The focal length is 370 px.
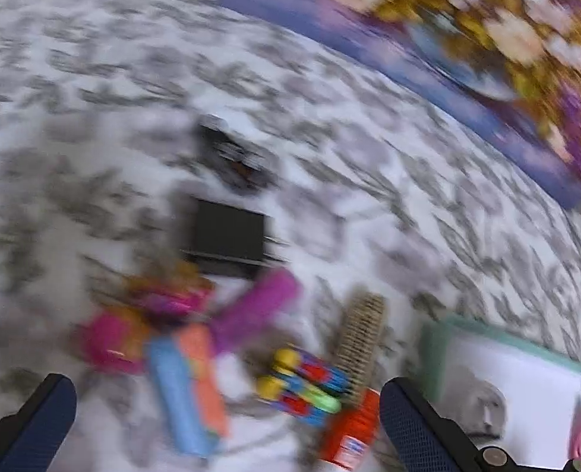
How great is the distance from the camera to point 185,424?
14.9cm

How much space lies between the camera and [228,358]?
0.209 meters

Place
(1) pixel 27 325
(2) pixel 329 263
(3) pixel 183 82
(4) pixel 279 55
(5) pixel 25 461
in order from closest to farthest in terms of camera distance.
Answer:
(5) pixel 25 461 < (1) pixel 27 325 < (2) pixel 329 263 < (3) pixel 183 82 < (4) pixel 279 55

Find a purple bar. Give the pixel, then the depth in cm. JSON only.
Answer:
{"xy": [254, 312], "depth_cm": 21.9}

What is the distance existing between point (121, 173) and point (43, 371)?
0.494 ft

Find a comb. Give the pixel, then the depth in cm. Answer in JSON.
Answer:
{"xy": [361, 336], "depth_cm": 22.6}

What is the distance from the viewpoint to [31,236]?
200 millimetres

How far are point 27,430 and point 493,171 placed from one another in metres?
0.485

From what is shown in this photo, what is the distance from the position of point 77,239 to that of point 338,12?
38.0cm

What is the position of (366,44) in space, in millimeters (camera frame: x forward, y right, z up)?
(400, 101, 234)

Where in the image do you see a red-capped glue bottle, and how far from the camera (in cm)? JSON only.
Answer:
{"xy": [349, 437], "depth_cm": 19.0}

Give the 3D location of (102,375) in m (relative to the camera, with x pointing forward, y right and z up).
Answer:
(0.179, -0.107, -0.080)

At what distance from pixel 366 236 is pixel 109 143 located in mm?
214

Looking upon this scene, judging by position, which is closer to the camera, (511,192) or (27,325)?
(27,325)

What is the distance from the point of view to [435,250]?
0.299 m

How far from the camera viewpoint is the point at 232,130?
293 mm

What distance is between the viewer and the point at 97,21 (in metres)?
0.331

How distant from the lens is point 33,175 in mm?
220

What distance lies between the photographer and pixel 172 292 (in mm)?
186

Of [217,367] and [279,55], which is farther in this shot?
[279,55]

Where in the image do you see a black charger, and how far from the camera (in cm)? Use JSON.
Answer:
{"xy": [227, 235], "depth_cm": 21.8}

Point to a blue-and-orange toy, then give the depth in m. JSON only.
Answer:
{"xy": [192, 398], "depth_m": 0.152}
